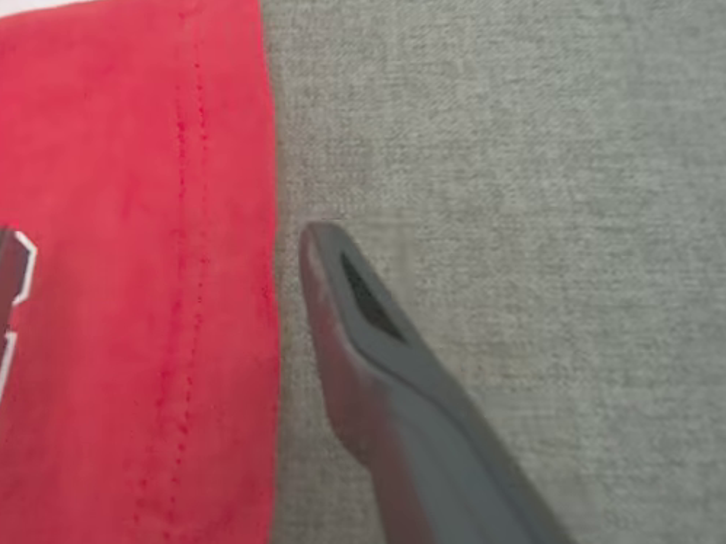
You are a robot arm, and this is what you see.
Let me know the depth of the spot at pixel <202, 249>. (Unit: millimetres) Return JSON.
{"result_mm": 125}
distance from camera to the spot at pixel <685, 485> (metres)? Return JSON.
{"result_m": 0.118}
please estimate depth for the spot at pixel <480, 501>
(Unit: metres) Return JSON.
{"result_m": 0.074}
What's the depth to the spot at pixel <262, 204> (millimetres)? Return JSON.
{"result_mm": 131}
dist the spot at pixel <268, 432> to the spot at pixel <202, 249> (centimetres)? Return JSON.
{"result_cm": 3.4}
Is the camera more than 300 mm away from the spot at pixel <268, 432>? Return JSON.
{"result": false}
